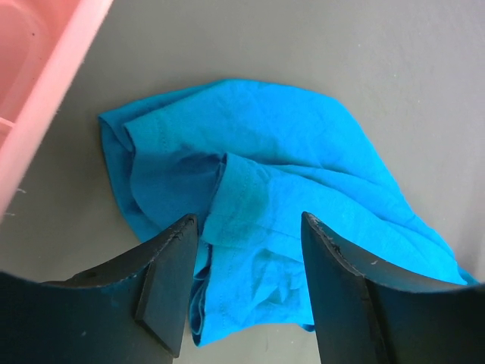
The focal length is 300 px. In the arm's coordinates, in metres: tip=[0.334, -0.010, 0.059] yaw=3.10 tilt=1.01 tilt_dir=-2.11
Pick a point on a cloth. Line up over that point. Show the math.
Cloth: at (233, 148)
Spot straight below the gripper: (233, 217)
Offset right in the picture ≈ 0.011 m
Offset up in the picture ≈ 0.039 m
Picture right, in the arm's axes = (cos(yaw), sin(yaw)) = (cos(3.10), sin(3.10)) = (-0.999, 0.042)
Picture up, in the arm's axes = (-sin(yaw), cos(yaw)) = (-0.042, -0.999)
Move = offset right × picture right + offset up × picture up = 0.011 × (-0.999, 0.042) + 0.039 × (-0.042, -0.999) = (-0.013, -0.038) m
Target = tip + move = (0.334, -0.010) + (-0.013, -0.038) = (0.321, -0.048) m
Length of the move = √((-0.013)² + (-0.038)²) = 0.040 m
Lined up before the move (within 0.02 m)? 0.040 ≥ 0.02, so no
